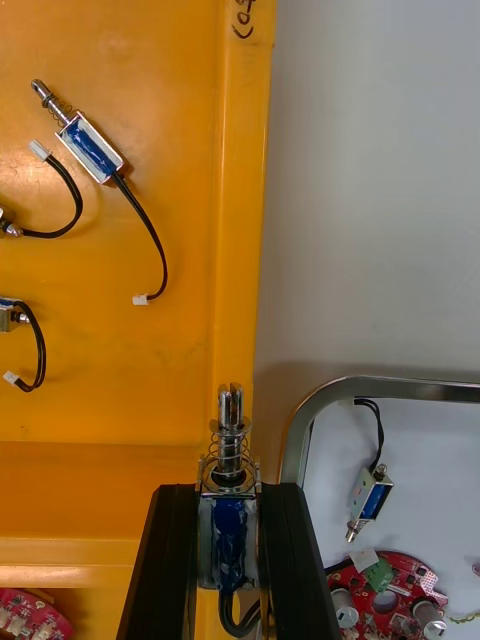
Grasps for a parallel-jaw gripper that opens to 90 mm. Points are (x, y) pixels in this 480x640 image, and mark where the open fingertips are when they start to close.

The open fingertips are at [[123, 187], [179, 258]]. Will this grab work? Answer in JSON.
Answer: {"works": false, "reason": "finger_hits_object"}

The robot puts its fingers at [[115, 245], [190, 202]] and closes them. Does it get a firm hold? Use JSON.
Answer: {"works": true}

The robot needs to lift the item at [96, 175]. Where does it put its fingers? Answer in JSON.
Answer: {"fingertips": [[116, 216], [159, 187]]}

